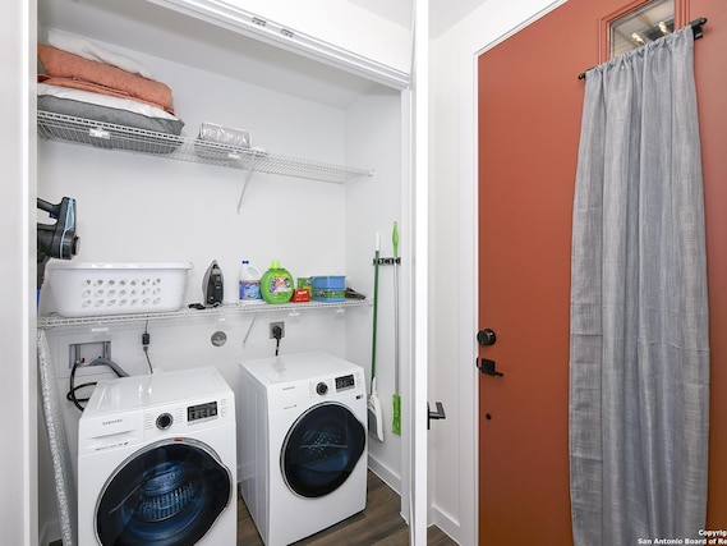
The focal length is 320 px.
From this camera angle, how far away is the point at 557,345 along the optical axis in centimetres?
129

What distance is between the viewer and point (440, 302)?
178 centimetres

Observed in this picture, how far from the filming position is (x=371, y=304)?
220 centimetres

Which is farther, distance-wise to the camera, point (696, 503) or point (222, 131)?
point (222, 131)

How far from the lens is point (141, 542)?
1.25m

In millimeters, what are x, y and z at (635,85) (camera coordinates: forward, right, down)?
(1079, 871, -604)

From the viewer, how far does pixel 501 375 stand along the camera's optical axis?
58.2 inches

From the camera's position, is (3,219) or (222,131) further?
(222,131)

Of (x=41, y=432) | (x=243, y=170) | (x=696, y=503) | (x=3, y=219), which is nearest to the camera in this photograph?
(x=3, y=219)

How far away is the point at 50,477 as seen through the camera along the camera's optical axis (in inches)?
59.3

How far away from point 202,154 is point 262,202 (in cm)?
48

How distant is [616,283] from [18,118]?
6.13 ft

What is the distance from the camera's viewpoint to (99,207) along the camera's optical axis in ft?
5.44

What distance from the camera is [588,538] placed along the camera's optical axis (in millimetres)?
1171

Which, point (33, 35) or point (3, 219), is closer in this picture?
point (3, 219)

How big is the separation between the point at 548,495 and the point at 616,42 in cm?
168

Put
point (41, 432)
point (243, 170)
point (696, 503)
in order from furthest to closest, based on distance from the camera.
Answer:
point (243, 170), point (41, 432), point (696, 503)

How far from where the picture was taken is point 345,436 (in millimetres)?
1768

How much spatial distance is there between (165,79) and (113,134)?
0.62 metres

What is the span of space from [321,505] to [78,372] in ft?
4.75

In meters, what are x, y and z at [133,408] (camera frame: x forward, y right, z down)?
(1.26, -0.94, 0.55)

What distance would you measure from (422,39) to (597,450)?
1.40 m

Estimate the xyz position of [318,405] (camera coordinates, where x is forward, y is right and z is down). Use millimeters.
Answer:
(1669, -240, 696)
